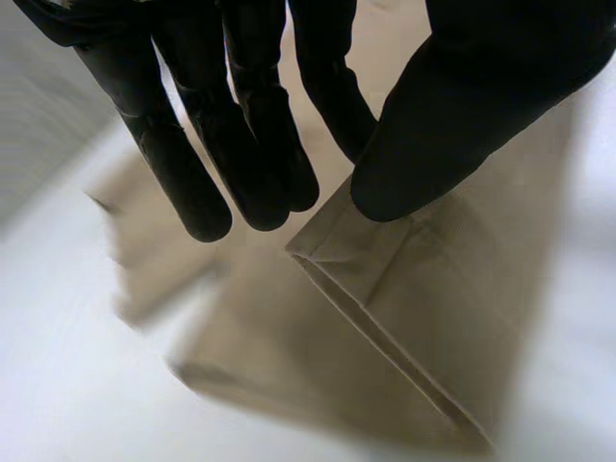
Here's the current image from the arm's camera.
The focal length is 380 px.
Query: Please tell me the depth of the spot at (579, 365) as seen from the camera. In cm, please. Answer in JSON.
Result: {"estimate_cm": 21.4}
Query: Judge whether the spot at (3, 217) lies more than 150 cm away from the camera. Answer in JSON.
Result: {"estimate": false}
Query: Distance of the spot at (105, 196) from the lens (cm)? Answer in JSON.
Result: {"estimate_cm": 51.7}
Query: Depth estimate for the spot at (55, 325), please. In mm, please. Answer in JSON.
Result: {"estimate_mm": 386}
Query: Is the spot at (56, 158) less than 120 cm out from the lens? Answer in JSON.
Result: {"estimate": true}
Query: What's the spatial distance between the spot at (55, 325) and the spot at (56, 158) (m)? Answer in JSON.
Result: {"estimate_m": 0.416}
